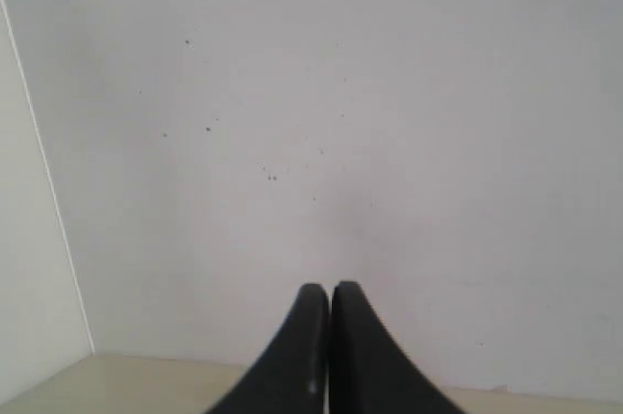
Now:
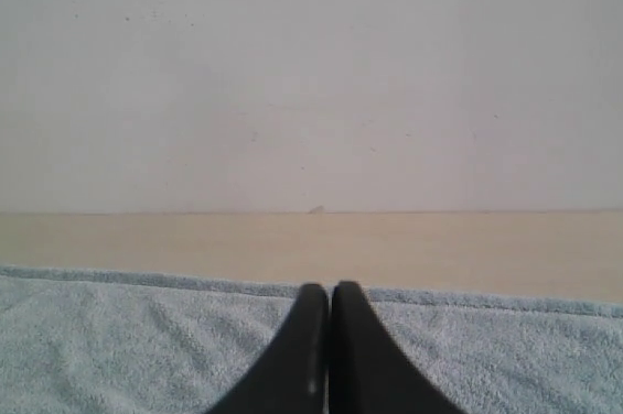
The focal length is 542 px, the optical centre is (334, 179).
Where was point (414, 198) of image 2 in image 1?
[615, 388]
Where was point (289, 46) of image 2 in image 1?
[470, 228]
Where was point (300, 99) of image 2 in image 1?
[481, 277]
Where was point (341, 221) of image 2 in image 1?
[530, 408]
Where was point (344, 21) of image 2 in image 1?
[527, 206]
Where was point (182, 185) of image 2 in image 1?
hidden
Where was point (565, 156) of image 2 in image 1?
out of view
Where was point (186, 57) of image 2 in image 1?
[371, 236]
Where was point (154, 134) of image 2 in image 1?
hidden
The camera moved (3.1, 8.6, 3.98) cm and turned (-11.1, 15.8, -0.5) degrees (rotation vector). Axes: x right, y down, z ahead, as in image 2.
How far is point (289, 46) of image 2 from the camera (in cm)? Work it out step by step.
Same point in image 1: (470, 228)
Lens distortion: small
Corrected for the turn = (470, 228) rotated by (11.1, -15.8, 0.5) degrees = (317, 123)
Disparity in y = 123 − 46 = 77 px
Pixels from centre = 123 − 179 = -56 px
Depth = (focal length × move down − pixels from centre × move ahead) / disparity = (542 × 8.6 − (-56) × 3.98) / 77 = (4661.2 − (-222.88)) / 77 = 4884.08 / 77 = 63.4 cm
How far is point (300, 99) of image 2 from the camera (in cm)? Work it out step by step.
Same point in image 1: (481, 277)
Lens distortion: small
Corrected for the turn = (481, 277) rotated by (11.1, -15.8, 0.5) degrees = (326, 169)
Disparity in y = 169 − 99 = 70 px
Pixels from centre = 169 − 179 = -10 px
Depth = (focal length × move down − pixels from centre × move ahead) / disparity = (542 × 8.6 − (-10) × 3.98) / 70 = (4661.2 − (-39.8)) / 70 = 4701 / 70 = 67.2 cm
